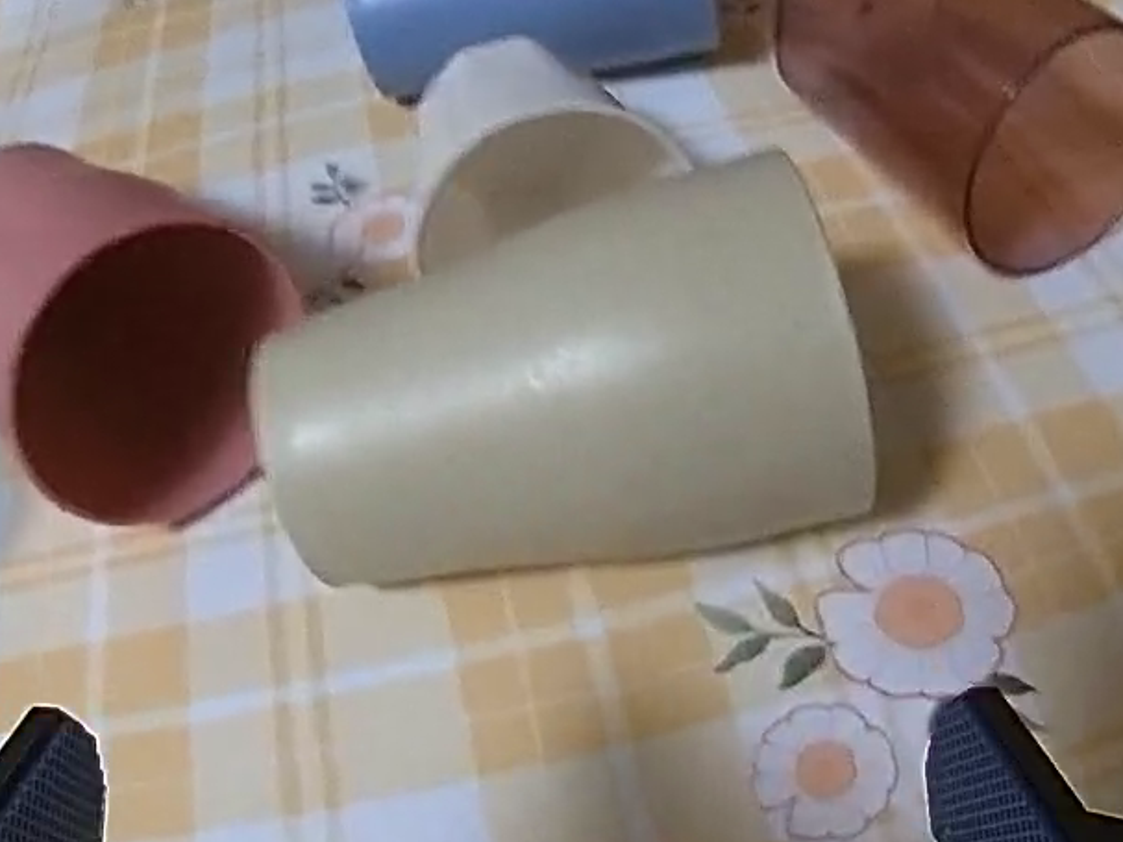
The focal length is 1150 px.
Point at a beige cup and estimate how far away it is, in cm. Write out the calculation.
Position in the image: (631, 383)
Endpoints: (266, 475), (852, 323)
Apparent size = √((852 − 266)² + (475 − 323)²) = 605 px
True size ≈ 10.5 cm
Depth = focal length × true size ÷ apparent size = 1150 × 10.5 ÷ 605 = 20.0 cm
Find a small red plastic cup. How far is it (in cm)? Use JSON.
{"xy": [990, 91], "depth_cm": 23.0}
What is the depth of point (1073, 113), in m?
0.238
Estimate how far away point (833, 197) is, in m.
0.298
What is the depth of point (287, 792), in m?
0.210
